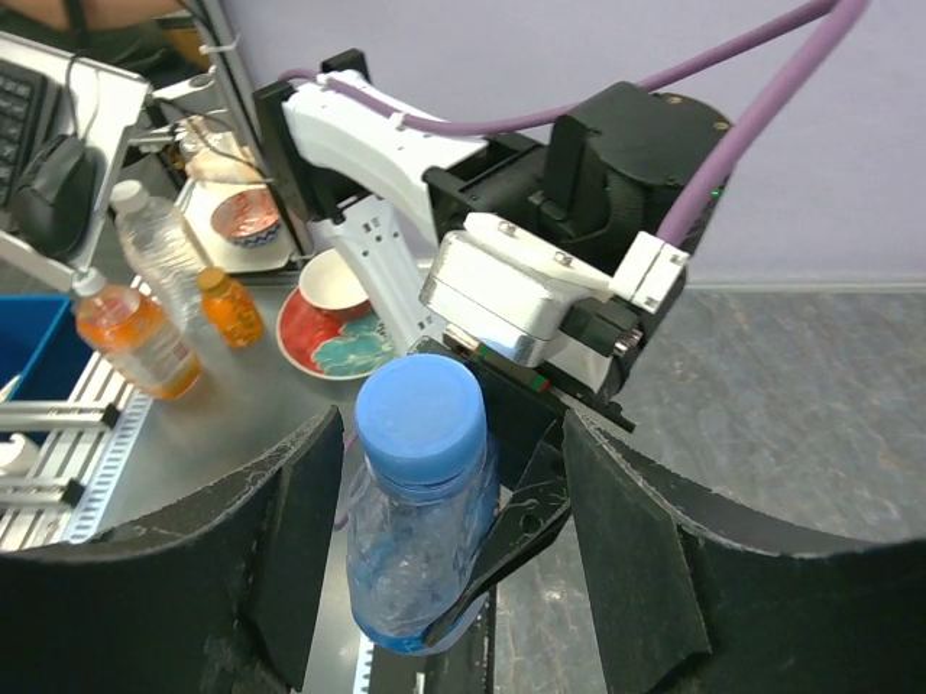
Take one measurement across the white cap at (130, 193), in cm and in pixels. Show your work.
True size ≈ 4.4 cm
Opposite edges: (115, 209), (141, 184)
Apparent size = √((141 - 115)² + (209 - 184)²) = 36 px
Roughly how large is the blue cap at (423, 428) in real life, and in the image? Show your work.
True size ≈ 3.3 cm
Opposite edges: (406, 356), (437, 485)
Apparent size = √((437 - 406)² + (485 - 356)²) = 133 px
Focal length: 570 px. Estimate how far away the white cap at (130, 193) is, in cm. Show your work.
Depth = focal length · true size / apparent size = 570 · 4.4 / 36 = 69.7 cm
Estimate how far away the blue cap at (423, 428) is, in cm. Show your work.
Depth = focal length · true size / apparent size = 570 · 3.3 / 133 = 14.1 cm
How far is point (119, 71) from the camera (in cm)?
47.6
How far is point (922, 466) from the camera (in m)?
0.629
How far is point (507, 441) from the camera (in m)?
0.224
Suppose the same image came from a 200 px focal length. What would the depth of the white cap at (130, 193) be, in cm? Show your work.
Depth = focal length · true size / apparent size = 200 · 4.4 / 36 = 24.4 cm
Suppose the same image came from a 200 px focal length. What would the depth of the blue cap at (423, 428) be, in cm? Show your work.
Depth = focal length · true size / apparent size = 200 · 3.3 / 133 = 5.0 cm
